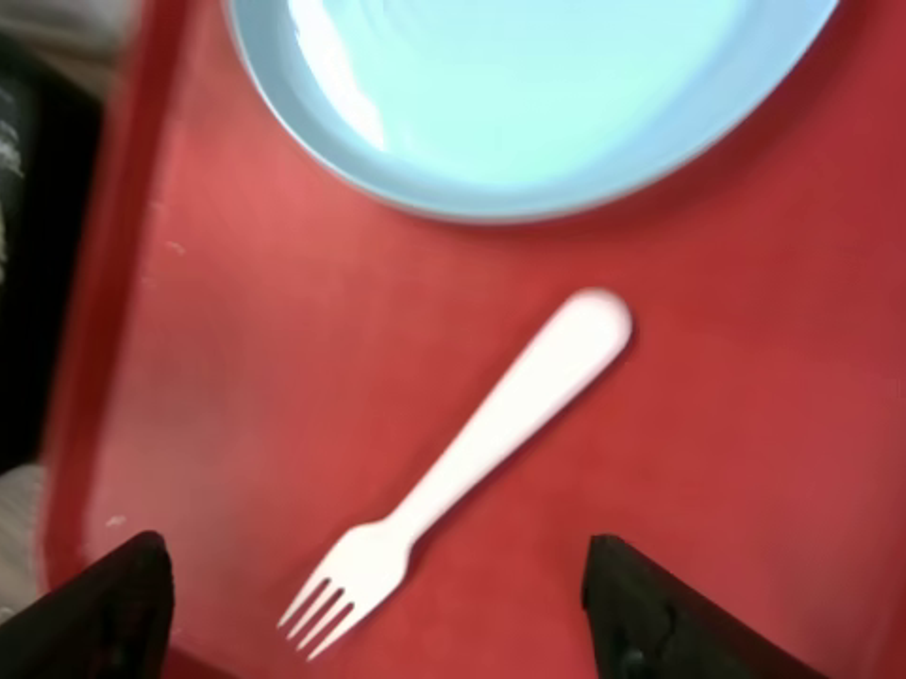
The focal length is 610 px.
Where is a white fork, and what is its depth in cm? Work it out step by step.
Pixel: (478, 453)
Edge pixels: (295, 640), (620, 298)
Size in pixels = √((620 − 295)² + (640 − 298)²) = 472 px
Physical size ≈ 17.0 cm
Depth = focal length × physical size / size in pixels = 610 × 17.0 / 472 = 22.0 cm
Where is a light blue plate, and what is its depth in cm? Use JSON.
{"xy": [536, 95], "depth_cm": 19.6}
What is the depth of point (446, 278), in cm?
20.8
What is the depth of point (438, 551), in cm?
21.3
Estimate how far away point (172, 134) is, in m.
0.24
